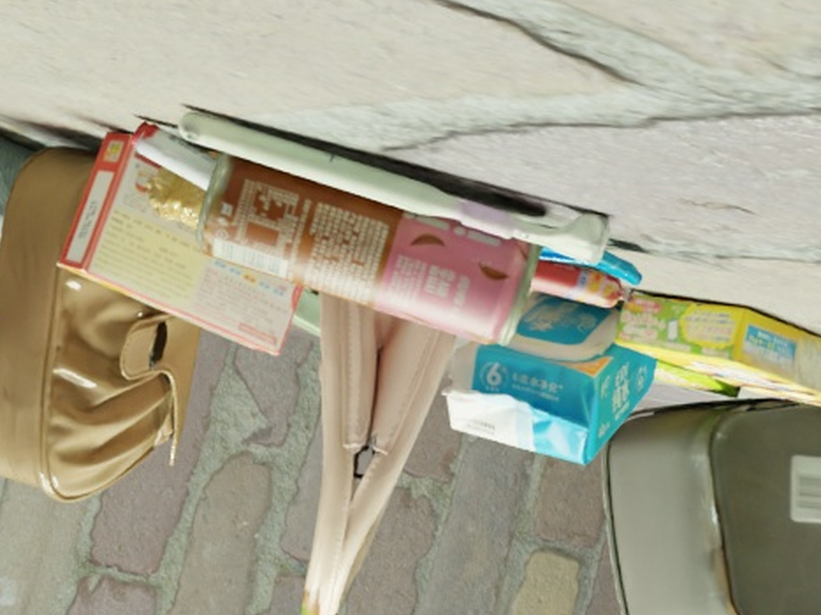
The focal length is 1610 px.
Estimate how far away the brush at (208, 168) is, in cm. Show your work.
Opposite edges: (139, 149), (637, 283)
Real size across the view ≈ 25.3 cm
Size in pixels = √((637 - 139)² + (283 - 149)²) = 516 px
Depth = focal length × real size / size in pixels = 1610 × 25.3 / 516 = 78.9 cm
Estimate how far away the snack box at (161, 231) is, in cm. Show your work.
Opposite edges: (83, 196), (300, 290)
Real size across the view ≈ 13.0 cm
Size in pixels = √((300 - 83)² + (290 - 196)²) = 236 px
Depth = focal length × real size / size in pixels = 1610 × 13.0 / 236 = 88.7 cm
